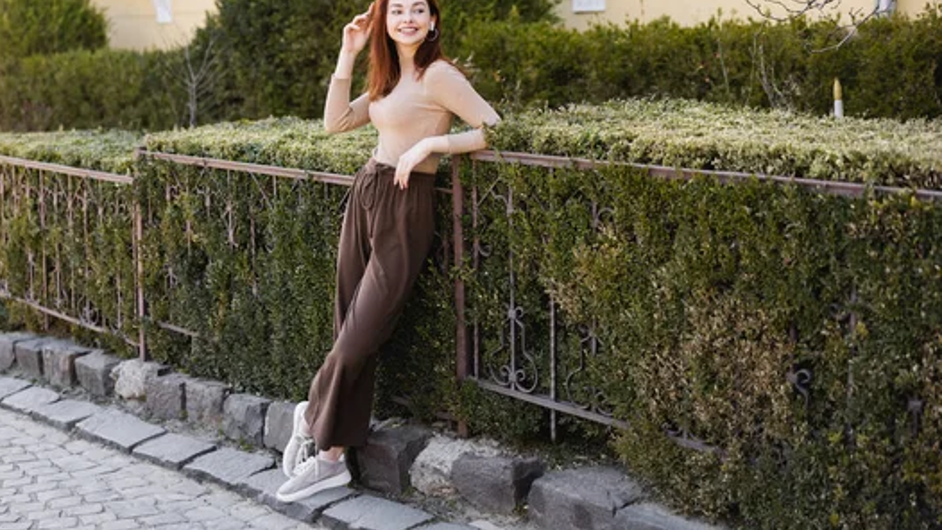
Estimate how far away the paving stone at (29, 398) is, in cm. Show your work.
Opposite edges: (0, 403), (59, 394)
Physical span ≈ 32.9 cm
Apparent span = sqrt((59 - 0)^2 + (403 - 394)^2) = 60 px
Focal length ≈ 1250 px
Depth = focal length * physical span / apparent span = 1250 * 32.9 / 60 = 685.4 cm
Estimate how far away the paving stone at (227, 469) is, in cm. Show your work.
Opposite edges: (181, 470), (274, 461)
Physical span ≈ 41.4 cm
Apparent span = sqrt((274 - 181)^2 + (470 - 461)^2) = 93 px
Depth = focal length * physical span / apparent span = 1250 * 41.4 / 93 = 556.5 cm
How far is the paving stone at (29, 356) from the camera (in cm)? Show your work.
Opposite edges: (31, 339), (31, 378)
Physical span ≈ 23.0 cm
Apparent span = 378 - 339 = 39 px
Depth = focal length * physical span / apparent span = 1250 * 23.0 / 39 = 737.2 cm
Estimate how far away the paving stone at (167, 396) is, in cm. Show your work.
Opposite edges: (165, 374), (165, 420)
Physical span ≈ 23.0 cm
Apparent span = 420 - 374 = 46 px
Depth = focal length * physical span / apparent span = 1250 * 23.0 / 46 = 625.0 cm
